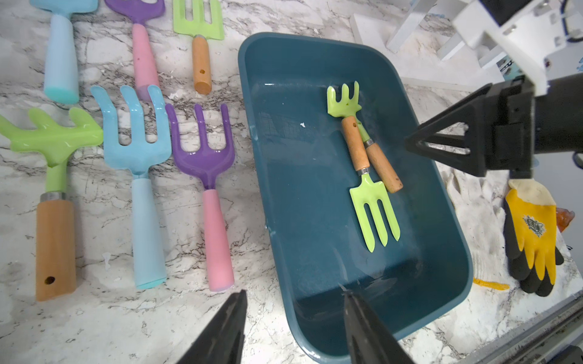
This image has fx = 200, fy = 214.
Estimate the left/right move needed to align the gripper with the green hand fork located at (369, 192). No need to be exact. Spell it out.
Eleven centimetres right

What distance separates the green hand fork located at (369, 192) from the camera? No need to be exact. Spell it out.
Thirty-one centimetres

